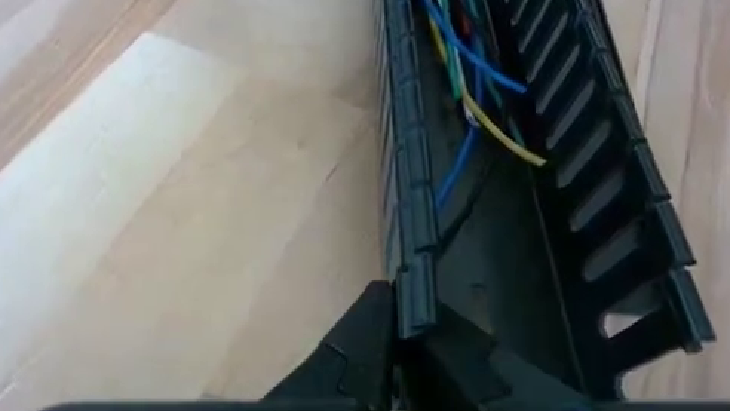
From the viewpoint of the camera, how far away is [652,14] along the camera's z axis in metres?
0.24

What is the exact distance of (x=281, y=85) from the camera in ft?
0.63

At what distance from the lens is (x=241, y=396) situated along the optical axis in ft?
0.44

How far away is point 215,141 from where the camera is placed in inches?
6.88

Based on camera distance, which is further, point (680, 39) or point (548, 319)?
point (680, 39)

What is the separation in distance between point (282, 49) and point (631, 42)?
160mm

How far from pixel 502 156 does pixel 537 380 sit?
119 mm

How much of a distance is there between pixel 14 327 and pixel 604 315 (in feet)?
0.55

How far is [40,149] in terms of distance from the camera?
0.542 feet

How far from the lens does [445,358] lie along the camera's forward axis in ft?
0.23

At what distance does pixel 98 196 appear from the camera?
6.25 inches

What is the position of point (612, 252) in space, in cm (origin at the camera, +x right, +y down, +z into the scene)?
(6.7, 1.3, 13.2)

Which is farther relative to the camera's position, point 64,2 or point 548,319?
point 64,2

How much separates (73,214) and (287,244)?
0.07m

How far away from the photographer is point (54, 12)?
0.20 meters

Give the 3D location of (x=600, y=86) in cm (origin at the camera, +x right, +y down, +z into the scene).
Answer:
(6.9, -3.5, 14.4)

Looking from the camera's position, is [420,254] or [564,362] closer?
[420,254]

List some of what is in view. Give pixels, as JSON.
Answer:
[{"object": "cables", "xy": [462, 49]}]
